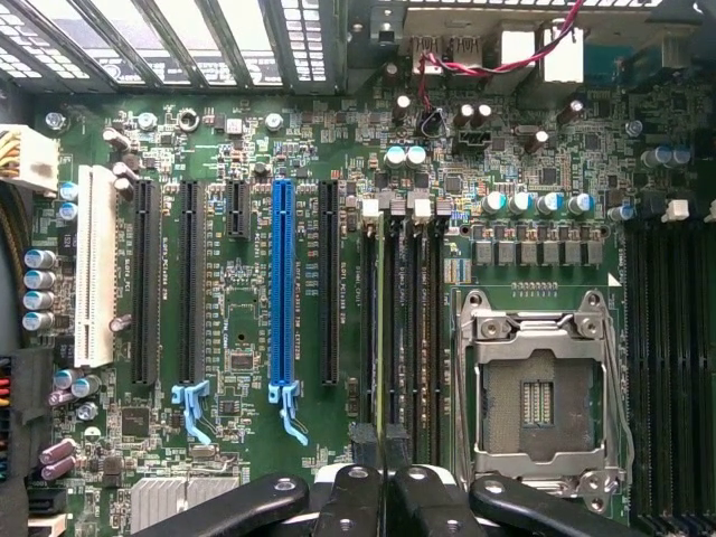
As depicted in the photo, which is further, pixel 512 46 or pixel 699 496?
pixel 699 496

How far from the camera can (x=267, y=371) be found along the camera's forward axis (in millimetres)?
204

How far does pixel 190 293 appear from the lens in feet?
0.650

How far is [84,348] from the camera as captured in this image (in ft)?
0.616

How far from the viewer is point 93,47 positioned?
0.171 metres

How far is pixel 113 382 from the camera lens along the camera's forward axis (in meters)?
0.201

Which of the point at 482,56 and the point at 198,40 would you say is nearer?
the point at 198,40

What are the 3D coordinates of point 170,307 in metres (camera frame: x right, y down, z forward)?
(-0.086, 0.015, 0.203)

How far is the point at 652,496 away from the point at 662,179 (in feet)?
0.496

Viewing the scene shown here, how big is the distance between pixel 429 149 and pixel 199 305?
130 mm

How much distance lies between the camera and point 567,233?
210 mm

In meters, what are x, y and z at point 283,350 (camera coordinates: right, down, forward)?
(-0.033, 0.035, 0.199)

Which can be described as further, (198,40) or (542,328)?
(542,328)

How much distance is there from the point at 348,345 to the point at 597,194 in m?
0.141

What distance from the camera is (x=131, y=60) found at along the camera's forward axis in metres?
0.180

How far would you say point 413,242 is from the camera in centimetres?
20.5

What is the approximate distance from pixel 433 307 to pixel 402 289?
0.017 metres

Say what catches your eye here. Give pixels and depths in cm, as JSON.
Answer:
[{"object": "motherboard", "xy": [236, 336], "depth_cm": 20.4}, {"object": "CPU socket", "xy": [537, 392], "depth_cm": 20.5}]
